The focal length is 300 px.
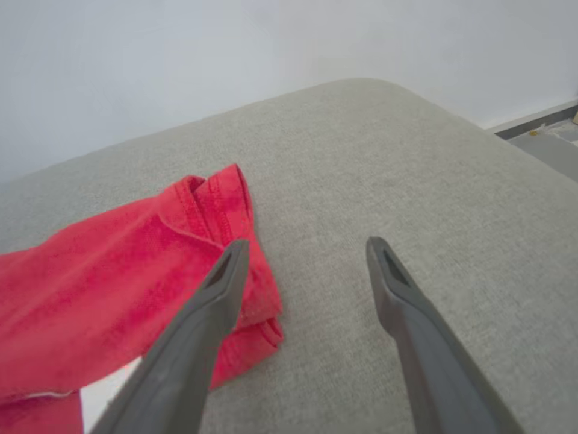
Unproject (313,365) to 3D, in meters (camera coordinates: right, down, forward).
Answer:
(0.010, 0.060, 0.118)

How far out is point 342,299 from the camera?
0.139 meters

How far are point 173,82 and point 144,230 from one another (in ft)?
1.171

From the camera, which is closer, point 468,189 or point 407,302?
point 407,302

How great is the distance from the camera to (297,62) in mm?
476

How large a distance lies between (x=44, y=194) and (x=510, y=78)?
0.832 meters

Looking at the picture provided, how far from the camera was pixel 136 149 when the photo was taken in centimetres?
29.2

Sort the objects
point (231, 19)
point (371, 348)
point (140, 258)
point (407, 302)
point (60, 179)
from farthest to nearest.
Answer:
point (231, 19) > point (60, 179) > point (140, 258) > point (371, 348) > point (407, 302)

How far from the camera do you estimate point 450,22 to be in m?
0.490

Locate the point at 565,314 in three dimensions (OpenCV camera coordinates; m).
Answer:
(0.122, 0.044, 0.117)

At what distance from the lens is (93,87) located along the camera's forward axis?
425mm

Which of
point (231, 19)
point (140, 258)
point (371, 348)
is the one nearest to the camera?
point (371, 348)

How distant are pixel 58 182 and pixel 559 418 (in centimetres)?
36.3

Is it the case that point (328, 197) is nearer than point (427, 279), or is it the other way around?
point (427, 279)

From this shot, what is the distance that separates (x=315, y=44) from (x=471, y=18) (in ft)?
0.989

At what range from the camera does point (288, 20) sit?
17.25 inches

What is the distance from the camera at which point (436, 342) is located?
0.205 feet

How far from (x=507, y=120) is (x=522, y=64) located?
0.452ft

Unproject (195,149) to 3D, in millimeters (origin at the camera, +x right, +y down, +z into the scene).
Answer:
(-81, -59, 268)

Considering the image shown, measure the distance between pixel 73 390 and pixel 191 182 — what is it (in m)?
0.119

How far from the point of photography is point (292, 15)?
0.435 meters

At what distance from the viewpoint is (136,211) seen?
0.607ft

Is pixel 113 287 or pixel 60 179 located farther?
pixel 60 179
